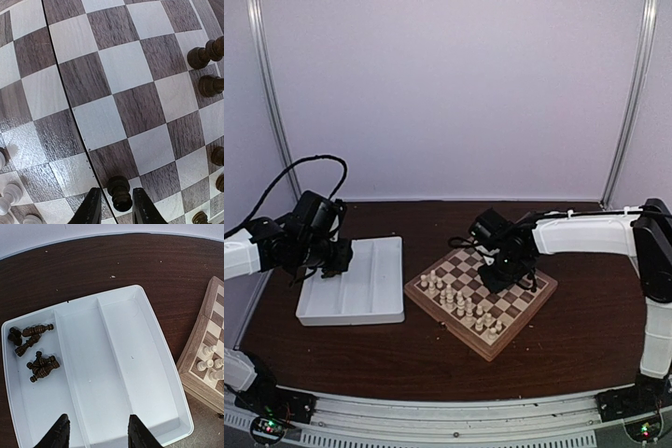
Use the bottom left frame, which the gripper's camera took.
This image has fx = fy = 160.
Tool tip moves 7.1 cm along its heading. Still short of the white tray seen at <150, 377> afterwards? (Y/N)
Y.

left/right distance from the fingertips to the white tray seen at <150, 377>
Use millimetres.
Roughly 86 mm right for the white tray seen at <150, 377>.

